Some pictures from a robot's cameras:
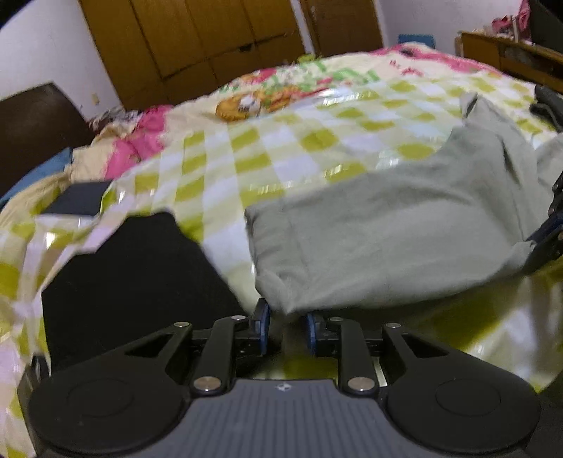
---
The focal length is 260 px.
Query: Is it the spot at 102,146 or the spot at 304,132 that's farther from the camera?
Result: spot at 102,146
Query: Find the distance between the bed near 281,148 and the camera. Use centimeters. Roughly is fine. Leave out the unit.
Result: 41
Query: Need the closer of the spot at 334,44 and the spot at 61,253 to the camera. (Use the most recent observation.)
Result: spot at 61,253
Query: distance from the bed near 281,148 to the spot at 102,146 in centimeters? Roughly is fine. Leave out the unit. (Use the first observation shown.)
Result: 70
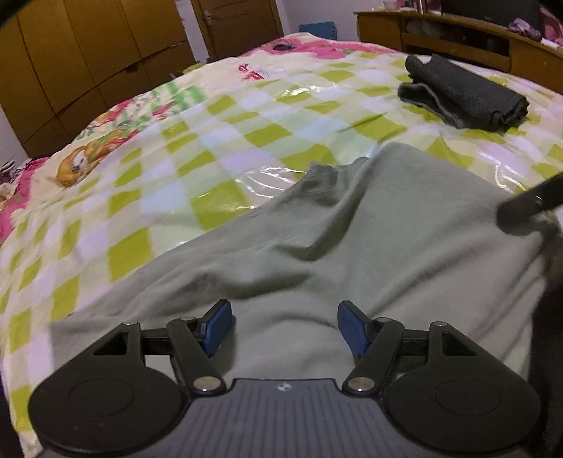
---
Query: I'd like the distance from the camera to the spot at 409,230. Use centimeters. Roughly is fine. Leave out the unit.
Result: 18
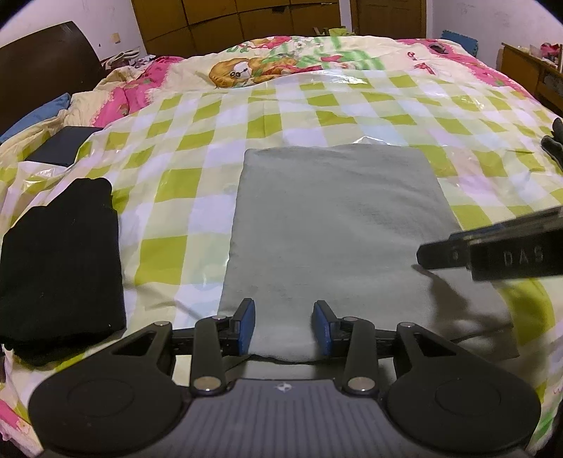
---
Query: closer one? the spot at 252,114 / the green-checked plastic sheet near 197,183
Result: green-checked plastic sheet near 197,183
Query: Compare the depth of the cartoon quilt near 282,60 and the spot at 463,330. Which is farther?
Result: cartoon quilt near 282,60
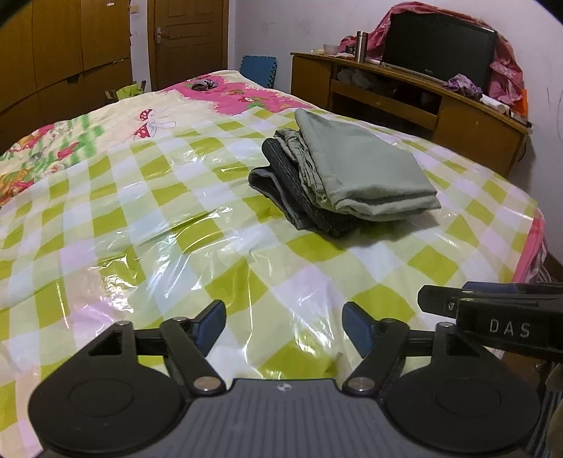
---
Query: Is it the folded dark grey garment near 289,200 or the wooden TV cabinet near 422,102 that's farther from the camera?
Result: wooden TV cabinet
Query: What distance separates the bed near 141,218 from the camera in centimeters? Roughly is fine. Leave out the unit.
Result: 34
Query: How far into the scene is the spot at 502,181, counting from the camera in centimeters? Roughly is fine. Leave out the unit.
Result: 44
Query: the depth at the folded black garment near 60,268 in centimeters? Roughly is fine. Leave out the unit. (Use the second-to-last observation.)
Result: 21
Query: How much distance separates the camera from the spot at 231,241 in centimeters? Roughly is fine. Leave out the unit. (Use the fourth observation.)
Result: 31
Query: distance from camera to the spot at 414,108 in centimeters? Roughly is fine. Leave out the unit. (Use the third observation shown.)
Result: 39
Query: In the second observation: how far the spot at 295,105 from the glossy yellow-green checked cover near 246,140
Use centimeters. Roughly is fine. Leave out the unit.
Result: 13
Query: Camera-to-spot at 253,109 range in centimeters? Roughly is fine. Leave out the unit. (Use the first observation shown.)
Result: 68
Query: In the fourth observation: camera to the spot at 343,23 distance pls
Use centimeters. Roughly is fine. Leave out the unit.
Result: 135
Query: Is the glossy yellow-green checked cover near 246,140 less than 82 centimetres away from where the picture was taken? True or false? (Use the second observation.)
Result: True
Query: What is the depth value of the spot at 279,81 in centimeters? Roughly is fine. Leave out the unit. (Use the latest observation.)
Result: 213
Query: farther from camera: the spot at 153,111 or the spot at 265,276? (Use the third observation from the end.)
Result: spot at 153,111
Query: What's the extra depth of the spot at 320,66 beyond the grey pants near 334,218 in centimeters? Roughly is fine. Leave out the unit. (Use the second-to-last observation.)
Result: 34
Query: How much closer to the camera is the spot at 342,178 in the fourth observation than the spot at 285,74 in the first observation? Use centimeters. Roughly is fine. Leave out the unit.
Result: 60
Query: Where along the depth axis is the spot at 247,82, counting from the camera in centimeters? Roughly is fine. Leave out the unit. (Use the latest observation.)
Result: 107
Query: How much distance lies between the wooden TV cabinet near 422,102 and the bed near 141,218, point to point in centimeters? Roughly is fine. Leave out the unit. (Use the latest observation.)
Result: 134
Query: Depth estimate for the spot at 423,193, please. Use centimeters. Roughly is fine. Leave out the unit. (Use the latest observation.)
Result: 32
